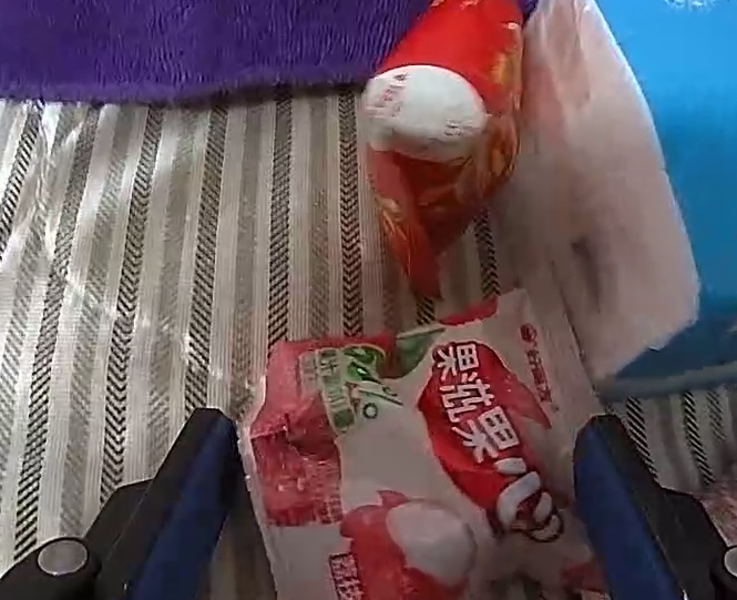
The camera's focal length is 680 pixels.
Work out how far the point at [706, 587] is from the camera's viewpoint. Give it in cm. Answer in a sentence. Measured from the camera, the point at [706, 587] is 6.9 cm away.
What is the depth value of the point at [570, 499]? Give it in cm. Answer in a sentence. By my estimate, the point at [570, 499] is 11.4 cm from the camera.
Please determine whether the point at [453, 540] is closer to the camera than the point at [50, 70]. yep
